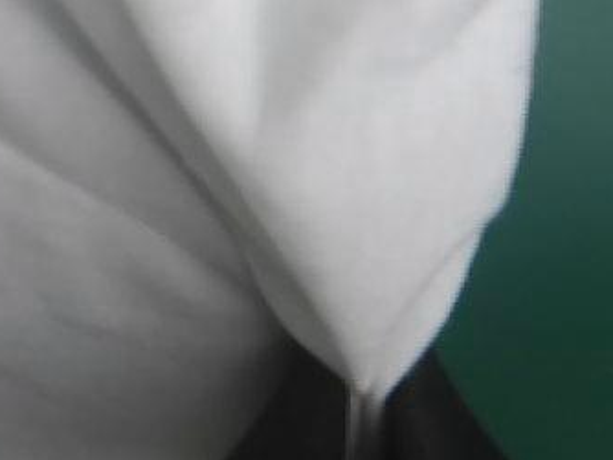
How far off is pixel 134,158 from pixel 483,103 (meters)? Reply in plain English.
It comes to 0.046 metres.
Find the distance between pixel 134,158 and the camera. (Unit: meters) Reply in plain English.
Roughly 0.115 metres from the viewpoint.
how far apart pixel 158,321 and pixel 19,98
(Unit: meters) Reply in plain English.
0.035 metres
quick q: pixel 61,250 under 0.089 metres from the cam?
no
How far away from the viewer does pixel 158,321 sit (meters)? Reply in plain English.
Maybe 0.124 metres.
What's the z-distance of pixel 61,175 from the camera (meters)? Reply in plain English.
Around 0.116 metres.
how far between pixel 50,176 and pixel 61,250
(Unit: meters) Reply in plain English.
My estimate is 0.010 metres.
